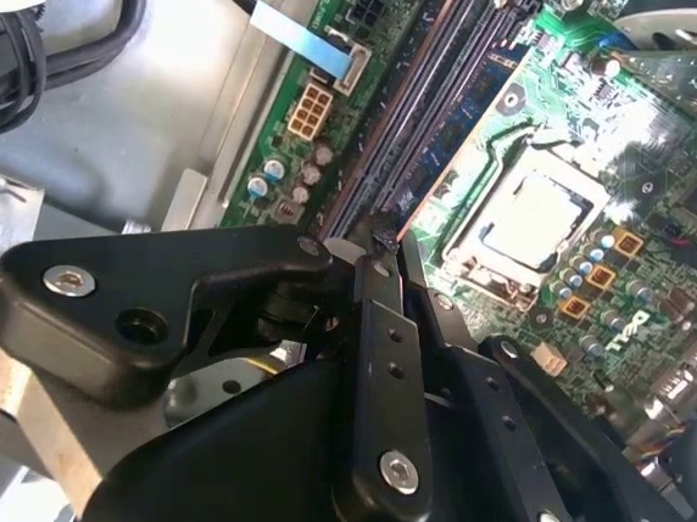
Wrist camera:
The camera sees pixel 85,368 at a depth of 2.6 in.
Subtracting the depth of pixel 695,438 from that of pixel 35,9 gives -1.2 in.
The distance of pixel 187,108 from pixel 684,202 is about 8.6 in.
